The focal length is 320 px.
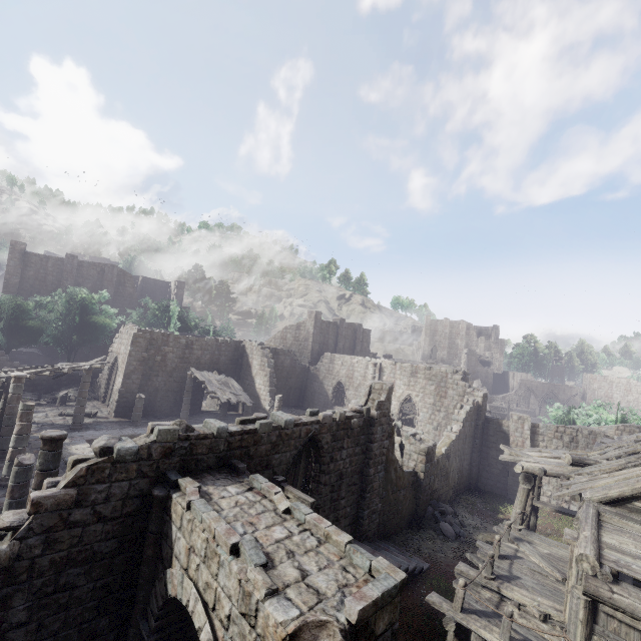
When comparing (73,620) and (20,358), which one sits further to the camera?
(20,358)

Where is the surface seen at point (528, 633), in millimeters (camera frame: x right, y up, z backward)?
(5390, -8118, -8312)

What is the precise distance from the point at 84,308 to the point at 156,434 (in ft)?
112

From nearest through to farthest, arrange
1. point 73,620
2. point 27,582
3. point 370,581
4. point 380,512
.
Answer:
point 370,581
point 27,582
point 73,620
point 380,512

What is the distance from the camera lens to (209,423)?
30.0ft

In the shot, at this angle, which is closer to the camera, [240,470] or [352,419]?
[240,470]

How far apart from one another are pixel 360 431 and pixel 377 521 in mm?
4513

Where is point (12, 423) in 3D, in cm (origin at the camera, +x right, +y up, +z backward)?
(-1495, -498, -1556)

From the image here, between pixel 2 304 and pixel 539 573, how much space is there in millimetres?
42707

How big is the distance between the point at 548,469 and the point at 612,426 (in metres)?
23.9

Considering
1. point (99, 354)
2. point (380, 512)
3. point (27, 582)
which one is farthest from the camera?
point (99, 354)

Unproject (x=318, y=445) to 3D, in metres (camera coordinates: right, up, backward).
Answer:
(-0.06, -4.74, -12.17)

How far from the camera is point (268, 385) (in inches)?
1129

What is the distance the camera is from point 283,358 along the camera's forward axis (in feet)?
120

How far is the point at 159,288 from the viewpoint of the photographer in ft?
181

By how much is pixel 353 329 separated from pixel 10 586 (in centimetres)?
4181

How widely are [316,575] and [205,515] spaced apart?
2415mm

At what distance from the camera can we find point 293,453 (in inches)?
440

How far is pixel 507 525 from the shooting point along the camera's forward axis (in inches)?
490

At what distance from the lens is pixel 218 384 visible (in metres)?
25.7

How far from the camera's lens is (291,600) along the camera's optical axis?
471 centimetres

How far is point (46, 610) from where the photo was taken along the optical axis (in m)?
6.37
